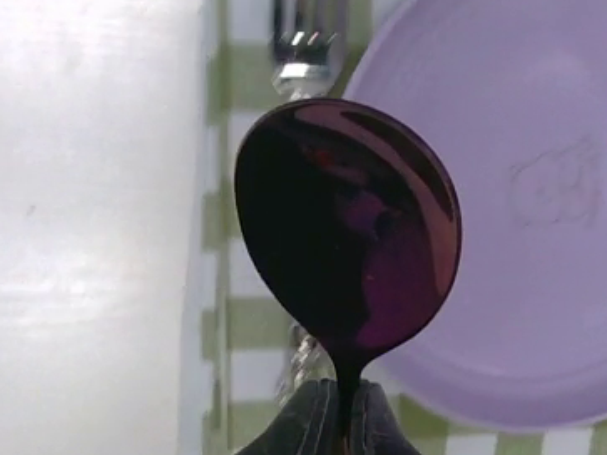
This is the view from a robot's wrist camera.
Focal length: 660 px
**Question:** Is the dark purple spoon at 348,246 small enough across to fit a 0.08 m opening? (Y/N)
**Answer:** Y

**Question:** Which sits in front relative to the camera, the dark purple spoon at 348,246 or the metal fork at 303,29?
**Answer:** the dark purple spoon

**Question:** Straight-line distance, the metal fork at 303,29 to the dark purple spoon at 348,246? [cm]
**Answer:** 14.1 cm

